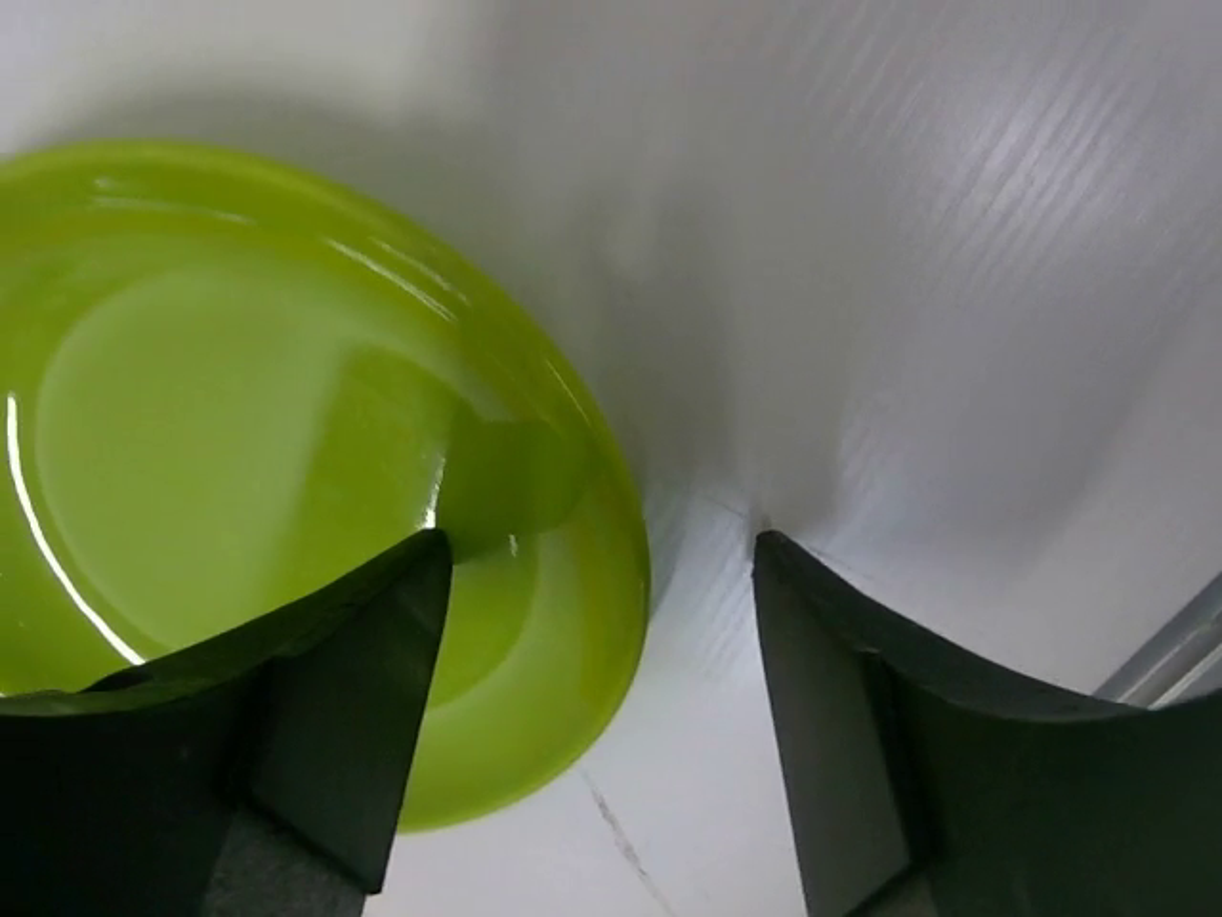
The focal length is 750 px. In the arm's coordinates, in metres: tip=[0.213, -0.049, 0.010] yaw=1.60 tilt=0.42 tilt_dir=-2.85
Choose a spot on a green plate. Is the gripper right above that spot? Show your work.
Green plate: at (260, 381)
Spot straight below the gripper: (598, 549)
Error right in the image ≈ -0.059 m
Error up in the image ≈ 0.036 m
Image right, in the arm's axes = (cos(yaw), sin(yaw)) = (cos(1.60), sin(1.60)) = (-0.029, 1.000)
Image up, in the arm's axes = (-sin(yaw), cos(yaw)) = (-1.000, -0.029)
Move = error right × image right + error up × image up = -0.059 × (-0.029, 1.000) + 0.036 × (-1.000, -0.029) = (-0.034, -0.060) m
New position = tip + move = (0.213, -0.049) + (-0.034, -0.060) = (0.179, -0.109) m
Length of the move = √((-0.034)² + (-0.060)²) = 0.069 m
Lined up (within 0.02 m)? 0.069 ≥ 0.02, so no
